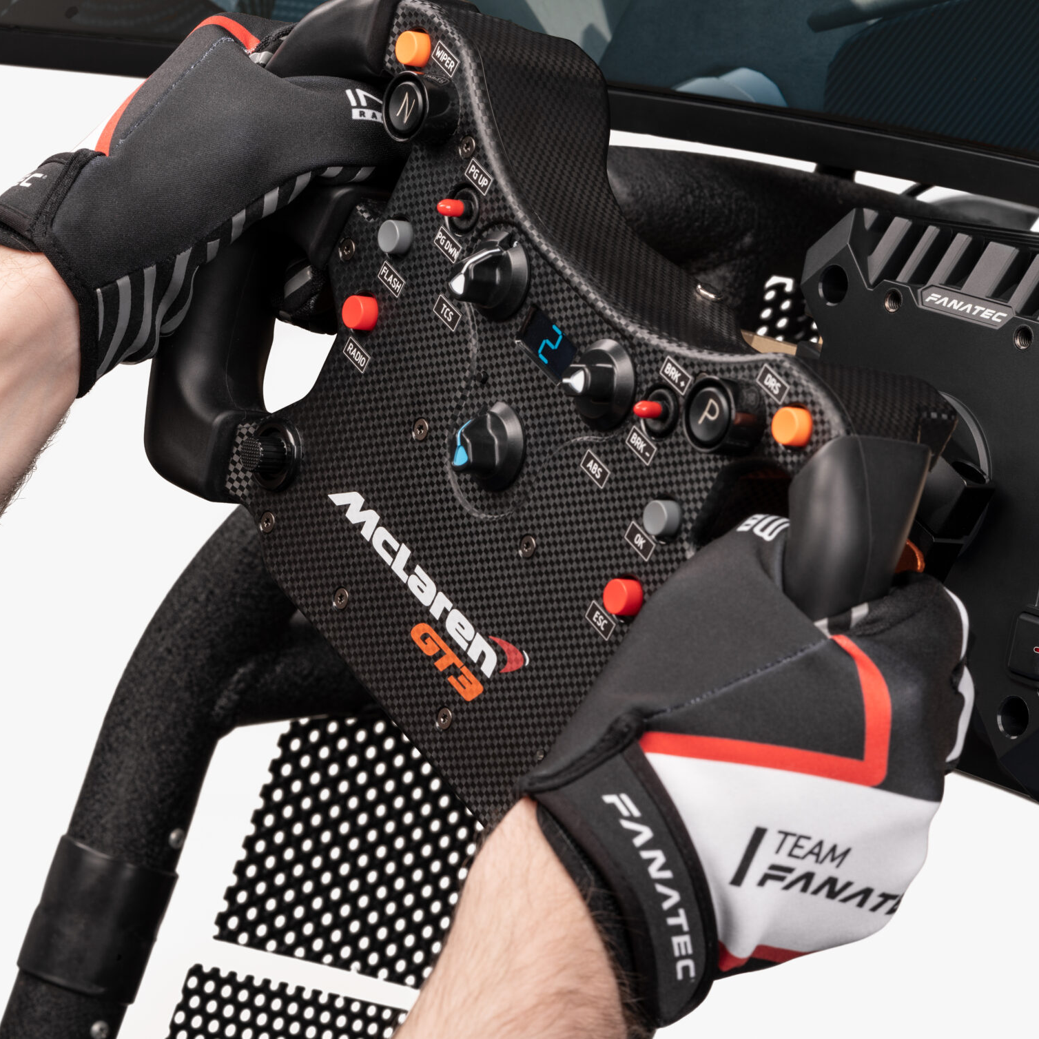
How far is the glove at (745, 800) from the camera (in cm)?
106.6
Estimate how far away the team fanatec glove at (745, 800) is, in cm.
106.6
